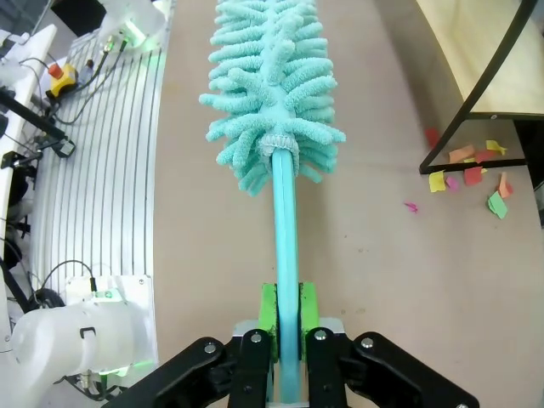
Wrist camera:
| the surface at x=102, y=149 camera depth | 71.9 centimetres. |
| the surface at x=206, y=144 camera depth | 47.6 centimetres. |
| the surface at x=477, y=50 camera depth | 22.0 centimetres. |
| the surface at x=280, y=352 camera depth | 12.2 centimetres. |
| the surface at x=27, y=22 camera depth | 195.7 centimetres. |
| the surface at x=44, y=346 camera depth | 30.8 centimetres. |
